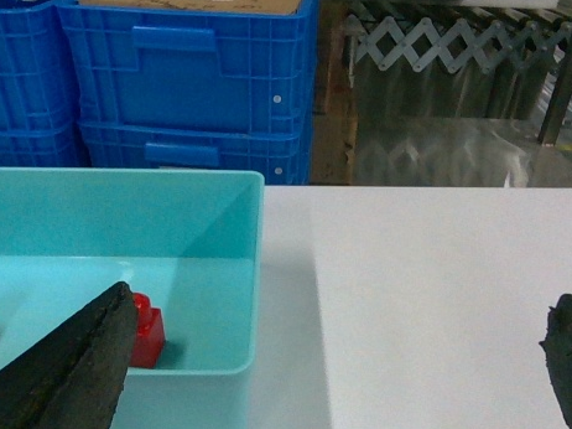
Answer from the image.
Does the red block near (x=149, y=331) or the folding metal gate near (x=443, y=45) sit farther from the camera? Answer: The folding metal gate
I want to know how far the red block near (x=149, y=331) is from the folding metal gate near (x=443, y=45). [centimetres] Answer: About 140.9 cm
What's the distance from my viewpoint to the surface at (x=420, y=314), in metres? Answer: About 0.469 m
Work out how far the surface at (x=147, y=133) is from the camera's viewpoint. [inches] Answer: About 27.2 in
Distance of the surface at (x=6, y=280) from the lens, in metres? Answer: About 0.484 m
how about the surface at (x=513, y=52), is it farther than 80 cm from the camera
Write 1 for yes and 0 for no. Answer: 1
